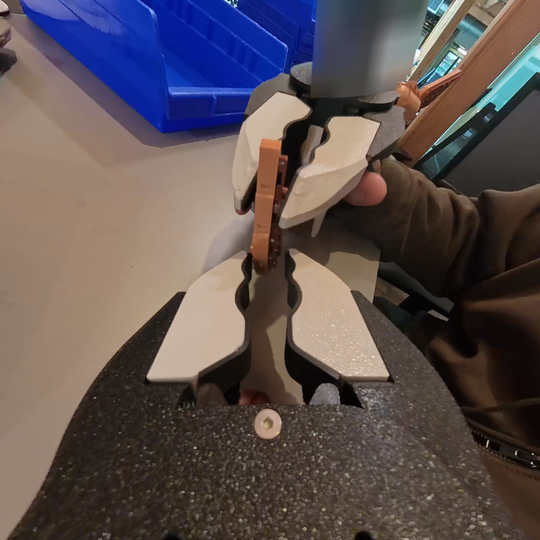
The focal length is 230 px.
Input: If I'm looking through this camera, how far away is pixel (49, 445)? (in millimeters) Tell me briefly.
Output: Pixel (49, 445) lies at roughly 104 mm from the camera.
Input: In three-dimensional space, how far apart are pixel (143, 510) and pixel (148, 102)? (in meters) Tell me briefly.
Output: The vector from pixel (143, 510) to pixel (148, 102) has a length of 0.327 m.
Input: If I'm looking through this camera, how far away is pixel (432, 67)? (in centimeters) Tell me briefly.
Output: Along the camera's viewing axis, pixel (432, 67) is 444.6 cm out.
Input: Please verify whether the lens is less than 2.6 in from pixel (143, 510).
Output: Yes
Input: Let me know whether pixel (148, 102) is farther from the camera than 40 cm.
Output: No
